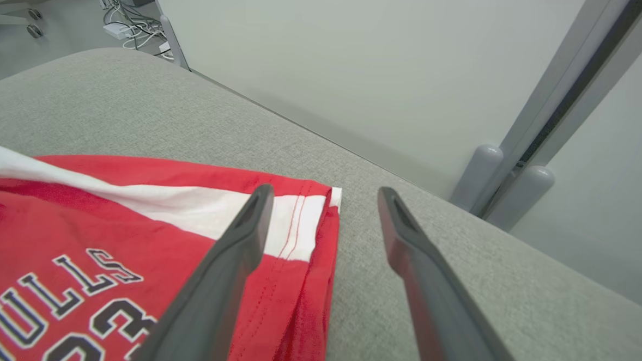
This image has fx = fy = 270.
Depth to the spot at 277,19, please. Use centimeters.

52.8 centimeters

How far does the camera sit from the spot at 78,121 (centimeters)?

27.5 centimeters

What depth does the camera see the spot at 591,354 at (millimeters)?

146 millimeters

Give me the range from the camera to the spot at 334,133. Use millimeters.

599 millimeters

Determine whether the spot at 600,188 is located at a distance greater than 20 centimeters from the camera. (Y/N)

Y

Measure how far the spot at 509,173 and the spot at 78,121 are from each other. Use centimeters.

55.2 centimeters

